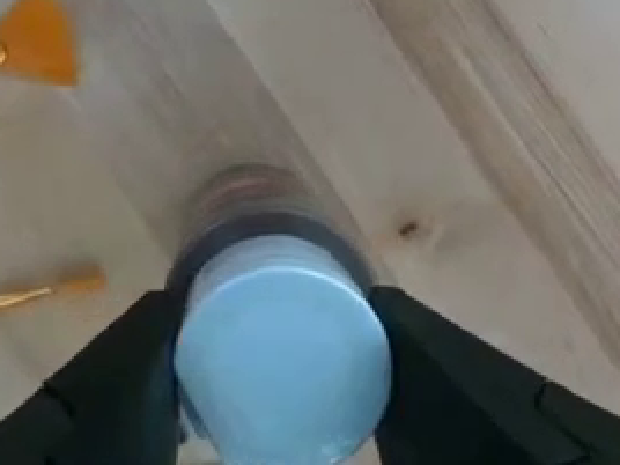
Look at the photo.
What's the white cap's width?
[a] 1.3 centimeters [b] 2.4 centimeters
b

What's the z-distance of the white cap from the camera?
[a] 17.0 centimeters [b] 8.8 centimeters [c] 4.5 centimeters
b

